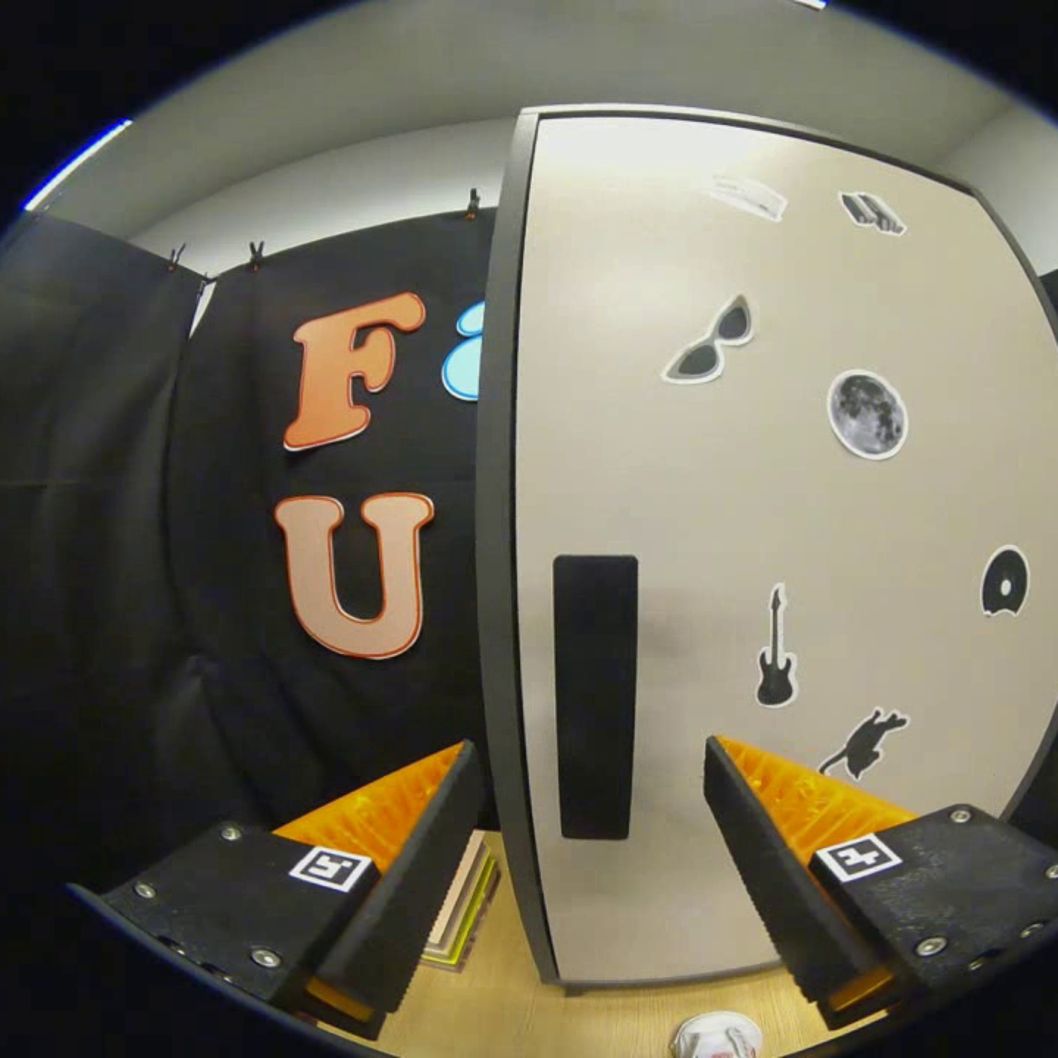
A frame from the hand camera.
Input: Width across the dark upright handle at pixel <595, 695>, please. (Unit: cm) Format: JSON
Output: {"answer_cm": 3.0}
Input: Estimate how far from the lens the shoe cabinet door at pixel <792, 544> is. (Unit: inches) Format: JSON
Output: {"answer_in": 7.3}
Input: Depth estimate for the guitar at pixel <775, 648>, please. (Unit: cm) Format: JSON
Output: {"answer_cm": 18.8}
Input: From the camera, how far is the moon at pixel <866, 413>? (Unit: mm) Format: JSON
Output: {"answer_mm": 182}
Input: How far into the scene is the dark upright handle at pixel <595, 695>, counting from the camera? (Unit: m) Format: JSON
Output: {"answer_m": 0.174}
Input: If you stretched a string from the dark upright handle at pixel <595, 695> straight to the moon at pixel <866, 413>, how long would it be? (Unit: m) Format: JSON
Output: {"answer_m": 0.180}
